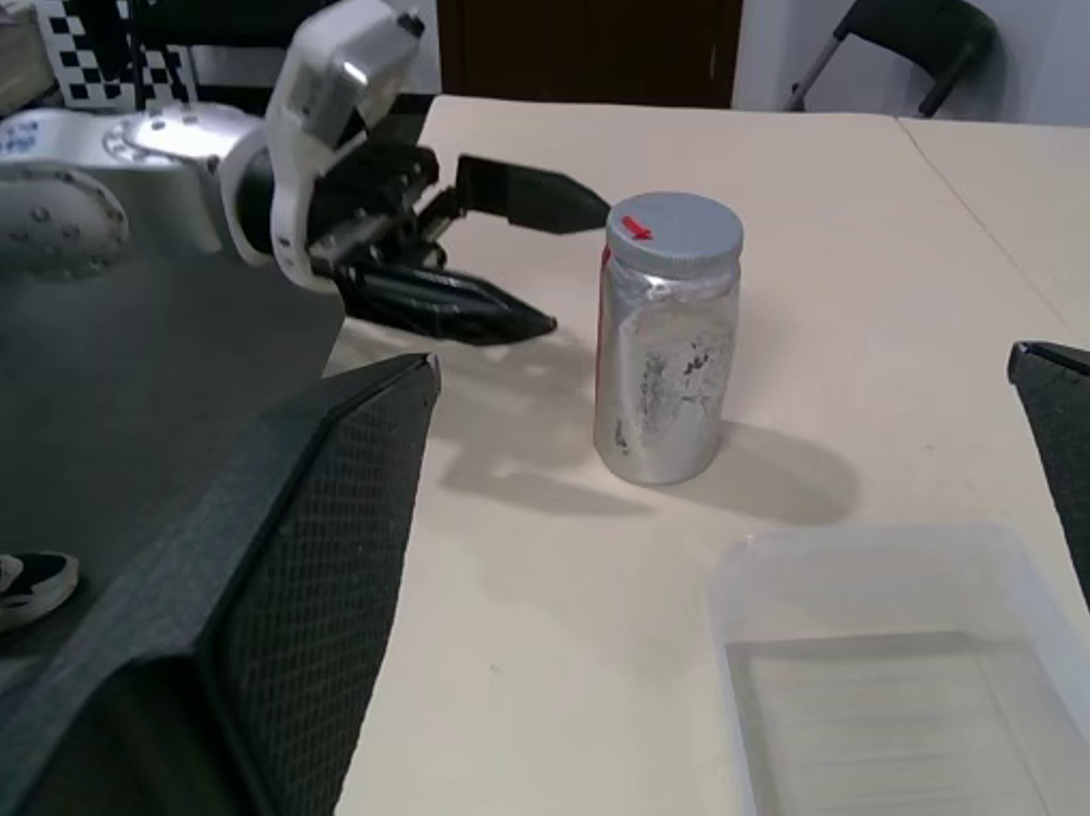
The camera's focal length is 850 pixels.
Input: the lidless silvery jar at [671, 258], width
Options: 4.0 inches | 2.0 inches | 1.0 inches
Output: 2.0 inches
Input: What is the length of the lidless silvery jar at [671, 258] at its widest or tallest, whichever is longer?
Options: 7.2 inches | 2.0 inches | 3.1 inches | 4.7 inches
Output: 4.7 inches
Input: Please tell me the depth of the lidless silvery jar at [671, 258] as seen from the camera.
Options: 8.2 inches | 5.7 inches | 16.7 inches | 11.7 inches
Output: 11.7 inches
